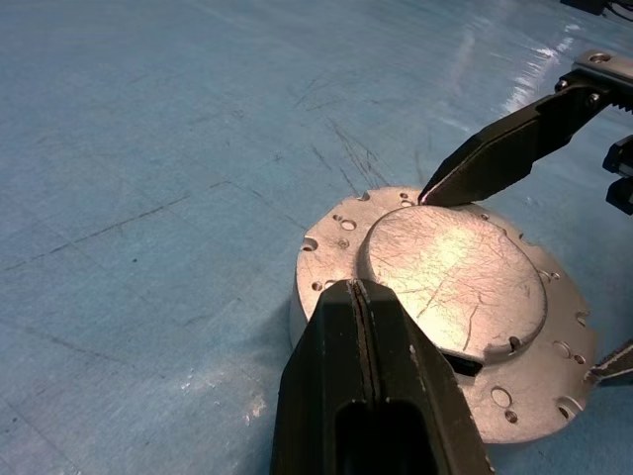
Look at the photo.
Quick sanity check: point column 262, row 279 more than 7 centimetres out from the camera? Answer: yes
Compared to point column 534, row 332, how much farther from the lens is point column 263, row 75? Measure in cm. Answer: approximately 15.3 centimetres
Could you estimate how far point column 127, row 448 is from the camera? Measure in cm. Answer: approximately 10.3 centimetres
